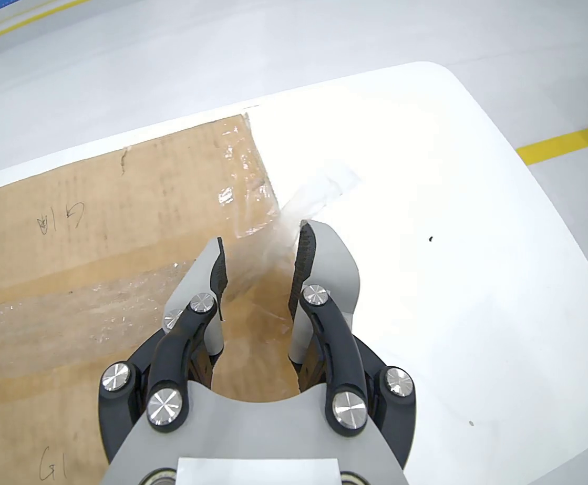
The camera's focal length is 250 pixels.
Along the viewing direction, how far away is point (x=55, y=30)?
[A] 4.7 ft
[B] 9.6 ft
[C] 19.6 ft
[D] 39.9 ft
A
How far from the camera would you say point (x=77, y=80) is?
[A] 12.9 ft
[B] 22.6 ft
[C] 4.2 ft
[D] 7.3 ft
C
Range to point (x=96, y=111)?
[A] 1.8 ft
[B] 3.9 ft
B
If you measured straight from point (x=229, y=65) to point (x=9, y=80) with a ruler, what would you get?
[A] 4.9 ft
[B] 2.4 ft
A
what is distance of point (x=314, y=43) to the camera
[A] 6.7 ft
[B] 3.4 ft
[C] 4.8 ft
C
